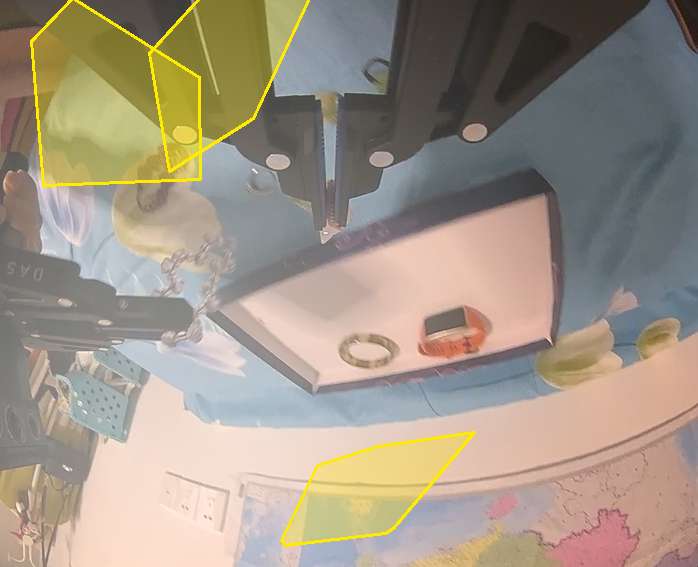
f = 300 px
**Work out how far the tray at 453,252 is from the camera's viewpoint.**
approx. 0.220 m

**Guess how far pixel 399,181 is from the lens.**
approx. 0.185 m

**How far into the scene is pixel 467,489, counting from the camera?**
approx. 0.279 m

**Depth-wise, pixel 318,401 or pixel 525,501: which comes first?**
pixel 525,501

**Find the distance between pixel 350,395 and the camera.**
approx. 0.420 m

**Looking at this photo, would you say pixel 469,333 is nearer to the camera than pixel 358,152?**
no

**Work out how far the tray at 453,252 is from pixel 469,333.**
approx. 0.111 m

